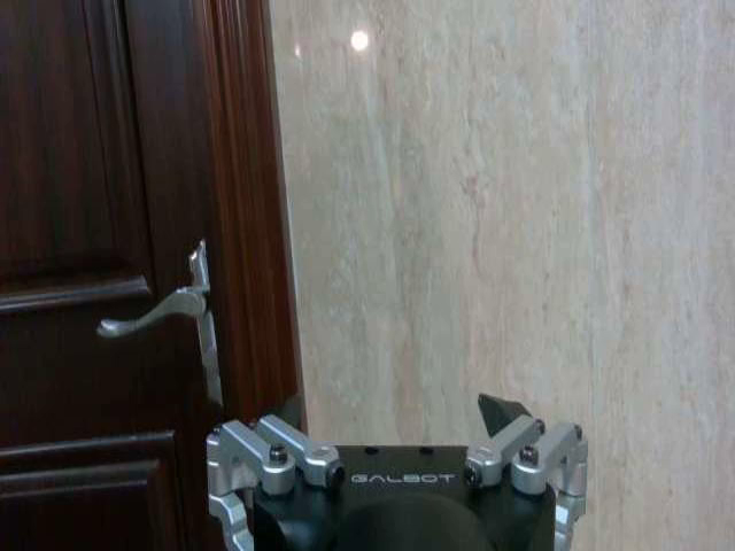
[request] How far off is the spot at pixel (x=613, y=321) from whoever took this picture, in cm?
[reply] approx. 31.8 centimeters
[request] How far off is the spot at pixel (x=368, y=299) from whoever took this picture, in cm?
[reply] approx. 32.8 centimeters
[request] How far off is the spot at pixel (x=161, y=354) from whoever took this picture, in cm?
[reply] approx. 44.5 centimeters
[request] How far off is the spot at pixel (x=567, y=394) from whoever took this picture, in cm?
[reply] approx. 32.6 centimeters
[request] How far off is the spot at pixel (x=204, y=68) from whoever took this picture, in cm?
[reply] approx. 29.9 centimeters
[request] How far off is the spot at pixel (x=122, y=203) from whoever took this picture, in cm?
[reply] approx. 43.0 centimeters
